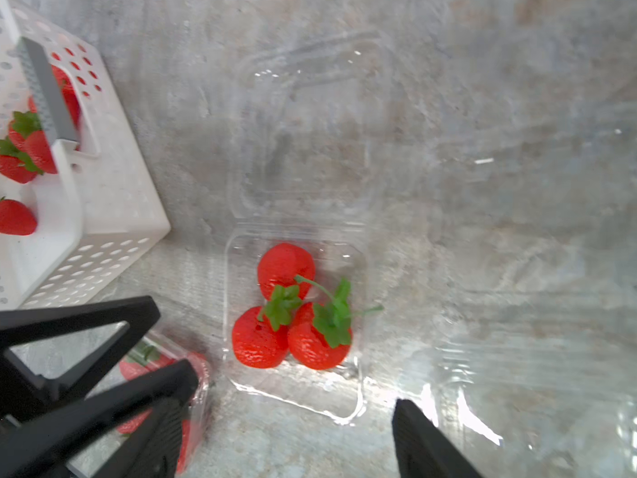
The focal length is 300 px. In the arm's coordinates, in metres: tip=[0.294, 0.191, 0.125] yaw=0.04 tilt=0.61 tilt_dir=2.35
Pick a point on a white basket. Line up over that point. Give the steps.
White basket: pixel (96, 207)
Where the gripper would land: (369, 322)
Gap right in the picture ≈ -0.170 m
Gap up in the picture ≈ 0.069 m
Picture right, in the arm's axes = (cos(yaw), sin(yaw)) = (cos(0.04), sin(0.04)) = (0.999, 0.040)
Picture up, in the arm's axes = (-sin(yaw), cos(yaw)) = (-0.040, 0.999)
Move = gap right × picture right + gap up × picture up = -0.170 × (0.999, 0.040) + 0.069 × (-0.040, 0.999) = (-0.173, 0.062) m
Target = tip + move = (0.294, 0.191) + (-0.173, 0.062) = (0.121, 0.253) m
Length of the move = √((-0.173)² + 0.062²) = 0.184 m
Already lined up (within 0.02 m)? 0.184 ≥ 0.02, so no
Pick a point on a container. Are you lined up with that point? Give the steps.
Container: pixel (309, 93)
Where the gripper would land: (369, 322)
Gap right in the picture ≈ -0.041 m
Gap up in the picture ≈ 0.145 m
Picture right, in the arm's axes = (cos(yaw), sin(yaw)) = (cos(0.04), sin(0.04)) = (0.999, 0.040)
Picture up, in the arm's axes = (-sin(yaw), cos(yaw)) = (-0.040, 0.999)
Move = gap right × picture right + gap up × picture up = -0.041 × (0.999, 0.040) + 0.145 × (-0.040, 0.999) = (-0.047, 0.143) m
Target = tip + move = (0.294, 0.191) + (-0.047, 0.143) = (0.247, 0.334) m
Length of the move = √((-0.047)² + 0.143²) = 0.151 m
Lined up (within 0.02 m)? 0.151 ≥ 0.02, so no
